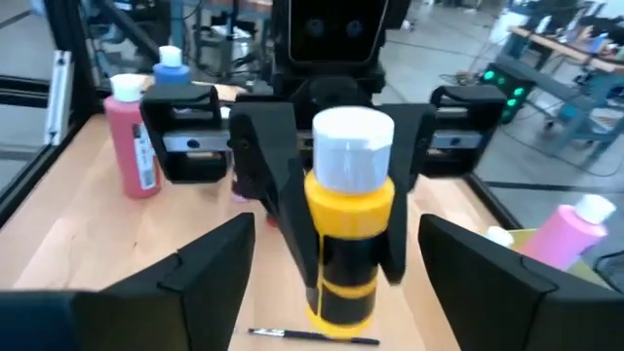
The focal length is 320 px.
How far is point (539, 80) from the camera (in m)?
3.106
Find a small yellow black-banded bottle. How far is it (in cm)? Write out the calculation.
Pixel: (349, 186)
Edges: (314, 222), (387, 221)
Size in the image = √((387 - 314)² + (222 - 221)²) = 73 px
True size ≈ 2.5 cm
Depth = focal length · true size / size in the image = 320 · 2.5 / 73 = 11.0 cm
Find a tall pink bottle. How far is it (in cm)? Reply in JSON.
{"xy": [137, 162], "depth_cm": 39.9}
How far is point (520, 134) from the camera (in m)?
3.222
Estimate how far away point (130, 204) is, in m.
0.424
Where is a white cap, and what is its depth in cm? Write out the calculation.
Pixel: (352, 128)
Edges: (314, 150), (390, 150)
Size in the image = 390 - 314 = 76 px
True size ≈ 2.4 cm
Depth = focal length · true size / size in the image = 320 · 2.4 / 76 = 10.1 cm
